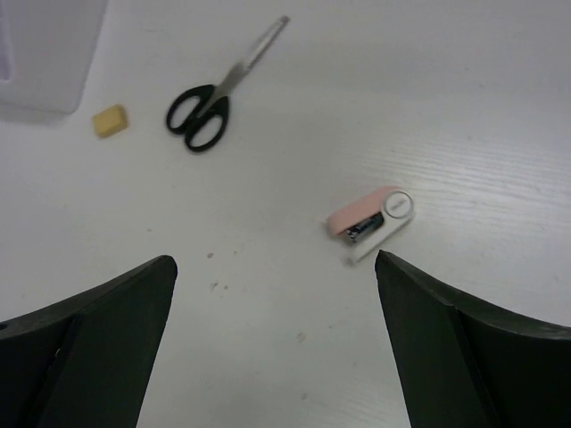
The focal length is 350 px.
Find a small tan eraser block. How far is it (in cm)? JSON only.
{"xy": [111, 120], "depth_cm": 35.8}
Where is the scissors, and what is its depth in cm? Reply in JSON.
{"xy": [212, 104], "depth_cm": 33.6}
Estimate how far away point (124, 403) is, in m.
0.10
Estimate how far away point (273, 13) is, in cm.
34.2
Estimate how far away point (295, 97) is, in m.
0.32
